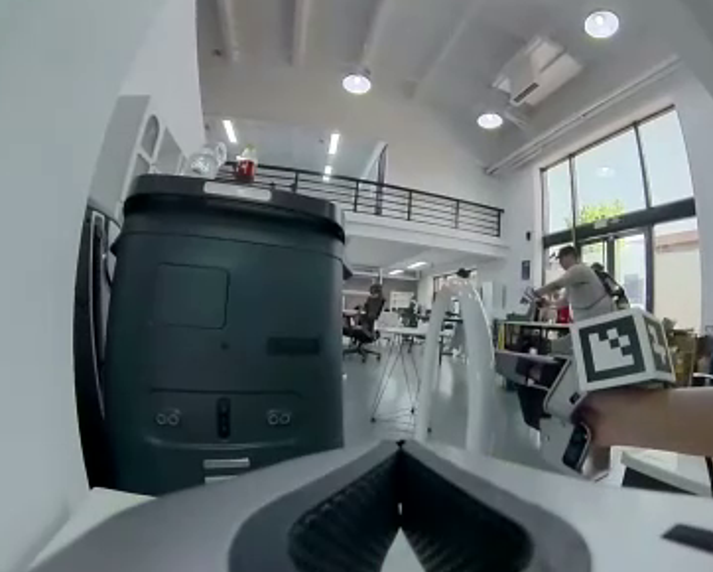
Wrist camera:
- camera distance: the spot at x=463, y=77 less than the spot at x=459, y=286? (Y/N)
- N.
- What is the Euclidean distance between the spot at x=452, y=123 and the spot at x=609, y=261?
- 4.17 metres.
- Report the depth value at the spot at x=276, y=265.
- 0.64 metres.
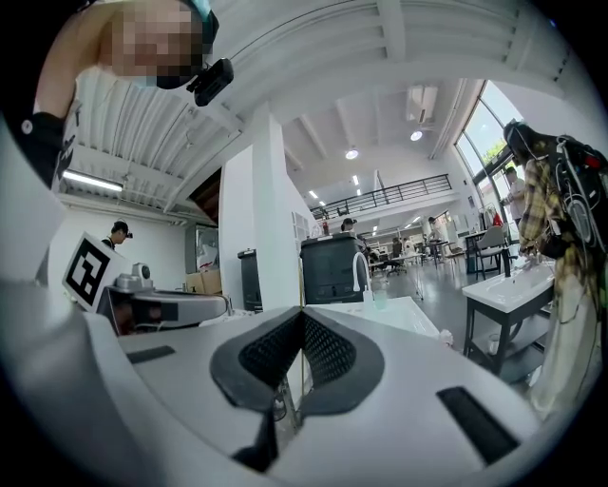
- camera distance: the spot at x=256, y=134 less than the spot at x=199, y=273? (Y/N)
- Y.
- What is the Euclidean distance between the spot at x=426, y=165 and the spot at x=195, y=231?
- 7.70 metres.
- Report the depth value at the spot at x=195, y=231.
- 2.02 metres.
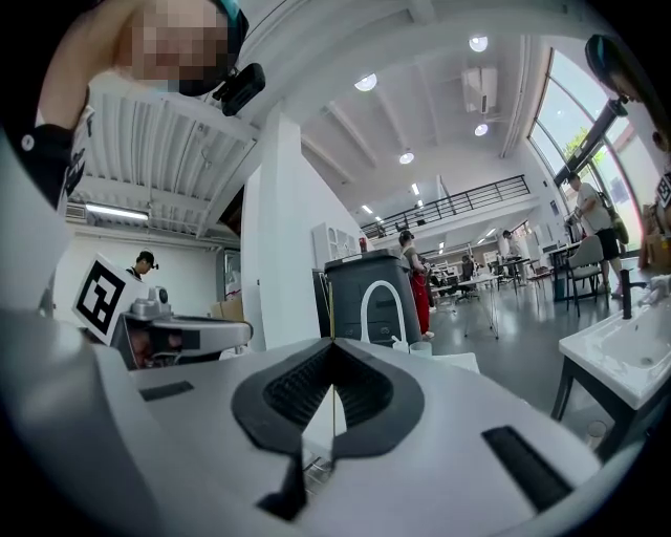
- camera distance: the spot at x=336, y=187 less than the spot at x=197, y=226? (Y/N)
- N.
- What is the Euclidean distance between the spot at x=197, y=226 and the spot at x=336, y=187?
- 4.94 metres.
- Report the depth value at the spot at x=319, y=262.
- 2.28 metres.
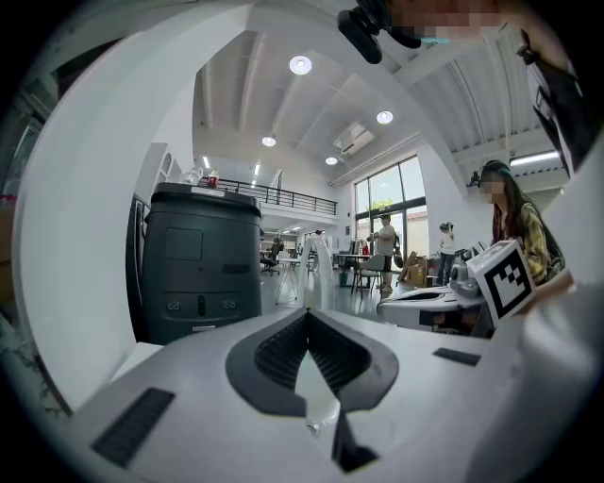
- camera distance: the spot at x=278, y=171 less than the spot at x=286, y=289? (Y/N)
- N.
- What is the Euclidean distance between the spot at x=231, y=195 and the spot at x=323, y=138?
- 5.72 metres.
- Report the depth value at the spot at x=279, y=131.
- 4.49 metres.
